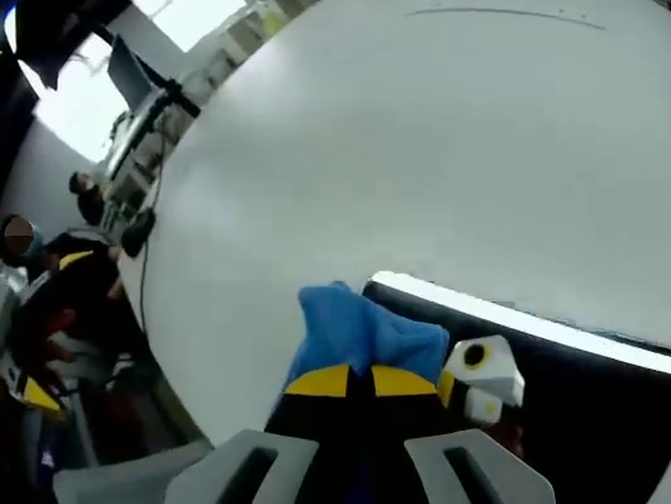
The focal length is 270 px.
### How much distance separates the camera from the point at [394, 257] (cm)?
~15.1 centimetres

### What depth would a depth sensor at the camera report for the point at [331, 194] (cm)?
~19.4 centimetres

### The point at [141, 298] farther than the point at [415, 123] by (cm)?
~11.2 centimetres

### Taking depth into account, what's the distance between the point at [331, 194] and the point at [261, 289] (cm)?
~8.7 centimetres

